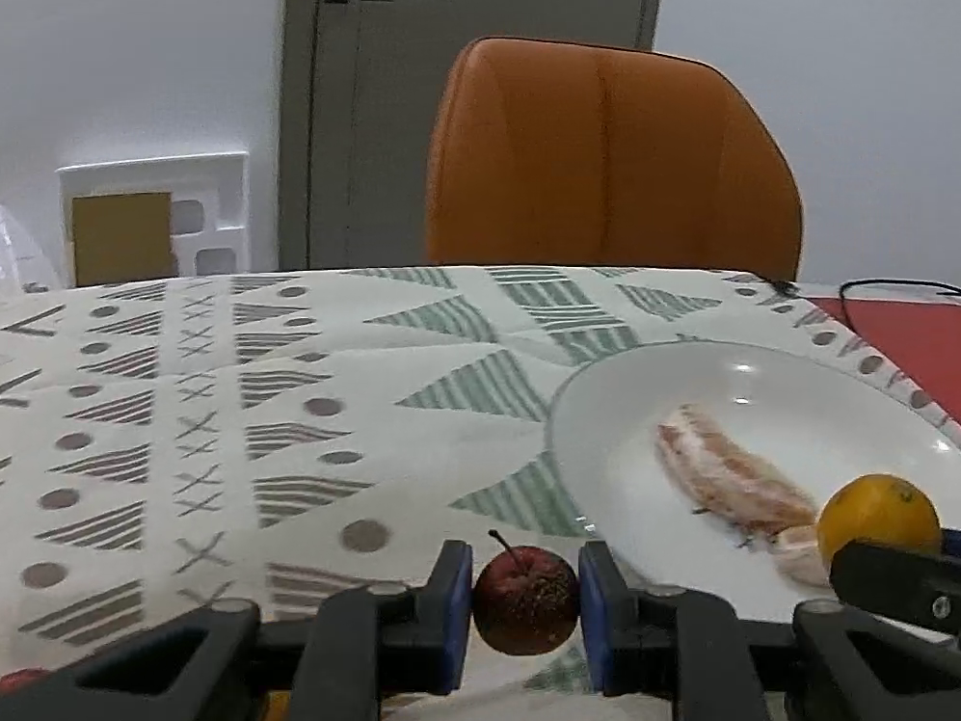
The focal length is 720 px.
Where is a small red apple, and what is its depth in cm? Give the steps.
Position in the image: (527, 590)
Edges: (511, 654), (541, 548)
Size in pixels = √((541 − 511)² + (654 − 548)²) = 110 px
Real size ≈ 2.2 cm
Distance = focal length × real size / size in pixels = 720 × 2.2 / 110 = 14.4 cm
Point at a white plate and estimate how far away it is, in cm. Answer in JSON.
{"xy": [827, 429], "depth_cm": 34.1}
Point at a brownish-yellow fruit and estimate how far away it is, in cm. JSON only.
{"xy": [875, 508], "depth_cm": 17.6}
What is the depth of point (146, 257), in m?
1.439
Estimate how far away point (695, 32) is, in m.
1.451
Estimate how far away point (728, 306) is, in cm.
50.7
